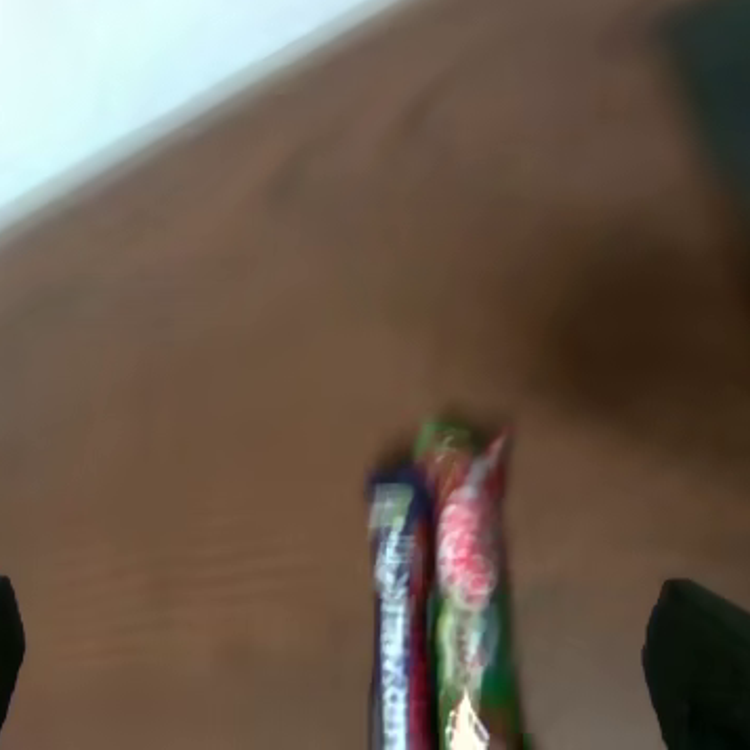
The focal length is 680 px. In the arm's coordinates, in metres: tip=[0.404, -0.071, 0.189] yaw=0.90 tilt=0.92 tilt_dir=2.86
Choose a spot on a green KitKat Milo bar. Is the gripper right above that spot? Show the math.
Green KitKat Milo bar: pixel (459, 456)
Spot straight below the gripper: (552, 629)
Offset right in the image ≈ -0.028 m
Offset up in the image ≈ 0.068 m
Image right, in the arm's axes = (cos(yaw), sin(yaw)) = (cos(0.90), sin(0.90)) = (0.622, 0.783)
Image up, in the arm's axes = (-sin(yaw), cos(yaw)) = (-0.783, 0.622)
Move = offset right × image right + offset up × image up = -0.028 × (0.622, 0.783) + 0.068 × (-0.783, 0.622) = (-0.071, 0.020) m
Goal = tip + move = (0.404, -0.071) + (-0.071, 0.020) = (0.333, -0.051) m
Distance to move = √((-0.071)² + 0.020²) = 0.074 m
Lined up (within 0.02 m)? 0.074 ≥ 0.02, so no
